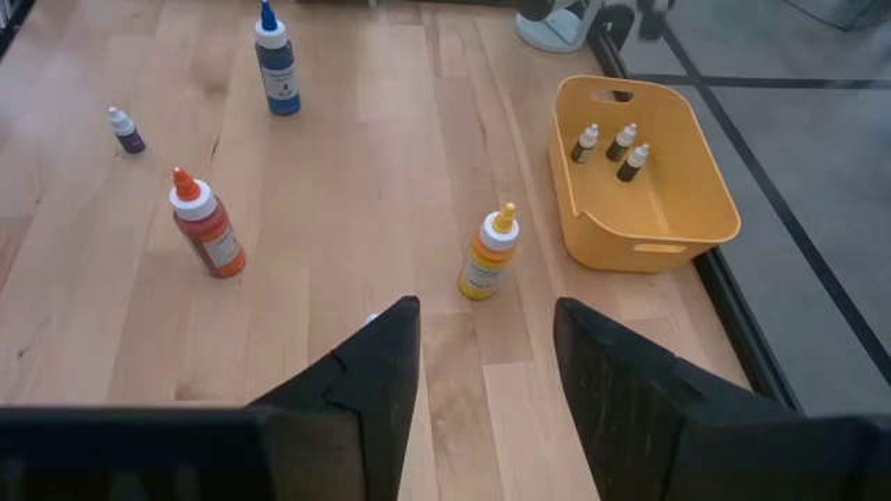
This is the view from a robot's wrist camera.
If the photo is rotated 180 degrees, on which side of the yellow bottle at x=490, y=255 does the orange bottle at x=199, y=210 appear, left or right?
=> right
If you rotated the image a half turn, which side of the orange bottle at x=199, y=210 would the yellow bottle at x=490, y=255 be on, left or right?
=> left
Is there more horizontal room between the yellow bin at x=645, y=223 and the left edge of the photo than between it and the right edge?
=> yes
